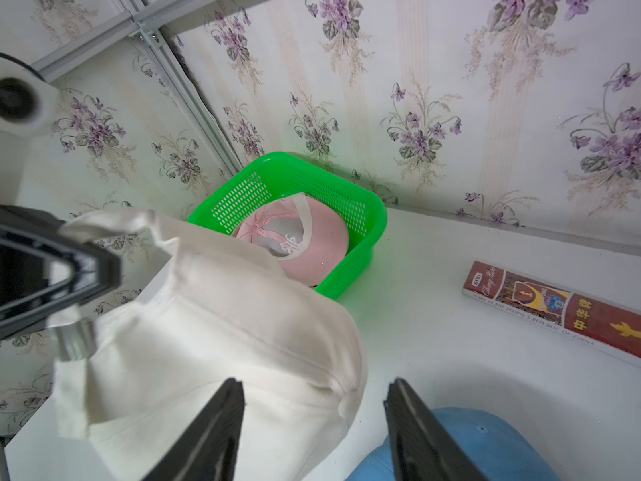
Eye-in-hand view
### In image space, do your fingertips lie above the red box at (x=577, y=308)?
No

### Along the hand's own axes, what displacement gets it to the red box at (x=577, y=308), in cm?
31.1 centimeters to the right; 12.0 centimeters down; 18.8 centimeters forward

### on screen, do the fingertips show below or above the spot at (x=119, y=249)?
Below

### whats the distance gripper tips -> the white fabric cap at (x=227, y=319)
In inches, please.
2.5 inches

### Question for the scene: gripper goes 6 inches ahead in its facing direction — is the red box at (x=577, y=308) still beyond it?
Yes

